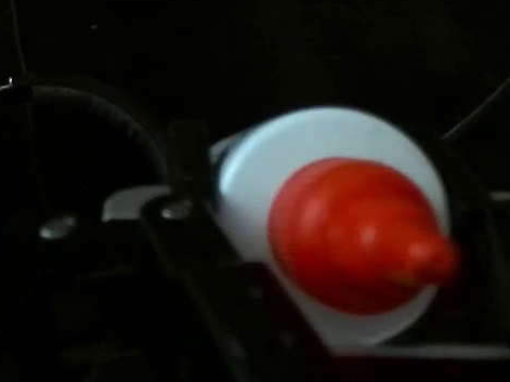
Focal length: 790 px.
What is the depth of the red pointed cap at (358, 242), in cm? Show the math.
Actual span ~ 2.7 cm
Opposite edges: (311, 163), (398, 307)
Apparent span = sqrt((398 - 311)**2 + (307 - 163)**2) = 168 px
Depth = focal length * actual span / apparent span = 790 * 2.7 / 168 = 12.7 cm
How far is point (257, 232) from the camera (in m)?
0.14
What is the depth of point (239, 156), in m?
0.14
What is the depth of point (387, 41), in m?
0.67
